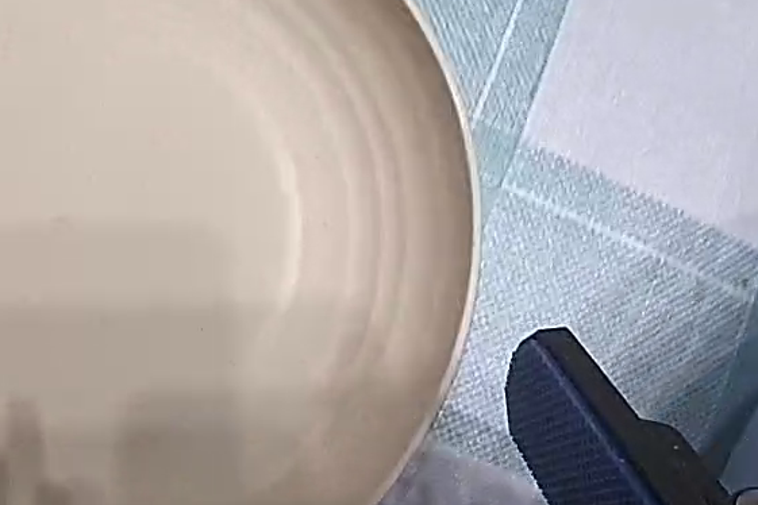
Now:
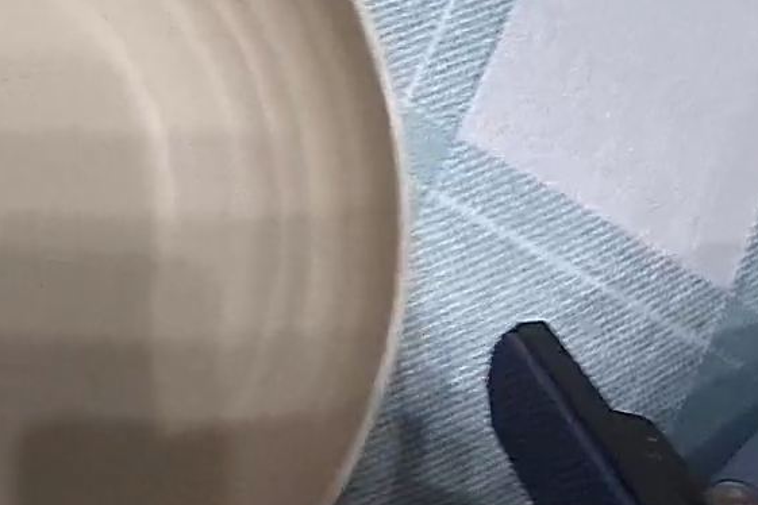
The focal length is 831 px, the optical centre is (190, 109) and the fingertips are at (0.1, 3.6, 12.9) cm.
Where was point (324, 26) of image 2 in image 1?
[407, 62]
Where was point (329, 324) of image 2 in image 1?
[424, 292]
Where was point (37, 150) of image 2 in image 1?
[187, 174]
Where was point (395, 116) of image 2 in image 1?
[466, 130]
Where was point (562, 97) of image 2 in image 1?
[606, 103]
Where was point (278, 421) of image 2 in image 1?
[386, 376]
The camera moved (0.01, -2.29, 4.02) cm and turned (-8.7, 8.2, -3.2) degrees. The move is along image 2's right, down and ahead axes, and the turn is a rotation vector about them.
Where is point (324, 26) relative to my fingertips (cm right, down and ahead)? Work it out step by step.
In image 1: (407, 62)
Lens distortion: small
With the camera's turn undone = (407, 62) rotated by (8.7, -8.2, 3.2) degrees = (292, -55)
Shift in y = -55 - 26 = -81 px
Pixels from centre = -55 - 109 = -164 px
Depth = (focal length · move down - pixels from centre · move ahead) / shift = (831 · (-2.29) - (-164) · 4.02) / (-81) = (-1902.99 - (-659.28)) / (-81) = -1243.71 / (-81) = 15.4 cm
Right of the camera = (x - centre x) · depth / focal length = (324 - 190) · 15.4 / 831 = 2.5 cm
Down from the camera = (y - centre y) · depth / focal length = (26 - 109) · 15.4 / 831 = -1.5 cm
From the fingertips = (right, down, depth) - fingertips = (2.5, -1.5, 15.4) - (0.1, 3.6, 12.9) = (2.4, -5.1, 2.5) cm
Is that point where the fingertips would close? no
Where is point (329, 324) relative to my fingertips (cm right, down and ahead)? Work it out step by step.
In image 1: (424, 292)
Lens distortion: small
With the camera's turn undone = (424, 292) rotated by (8.7, -8.2, 3.2) degrees = (289, 168)
Shift in y = 168 - 324 = -156 px
Pixels from centre = 168 - 109 = 59 px
Depth = (focal length · move down - pixels from centre · move ahead) / shift = (831 · (-2.29) - 59 · 4.02) / (-156) = (-1902.99 - 237.18) / (-156) = -2140.17 / (-156) = 13.7 cm
Right of the camera ≈ 2.4 cm
Down from the camera ≈ 3.7 cm
From the fingertips = (right, down, depth) - fingertips = (2.4, 3.7, 13.7) - (0.1, 3.6, 12.9) = (2.3, 0.1, 0.8) cm
Is that point where the fingertips would close? maybe
